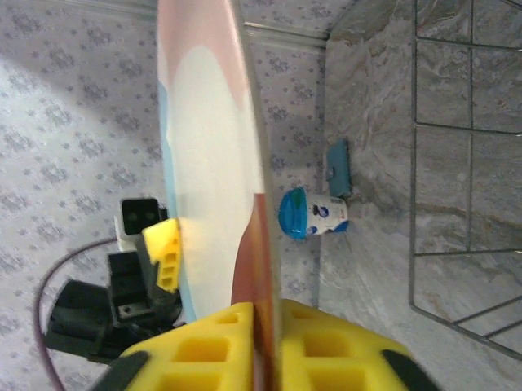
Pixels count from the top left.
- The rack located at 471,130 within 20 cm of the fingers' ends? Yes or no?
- no
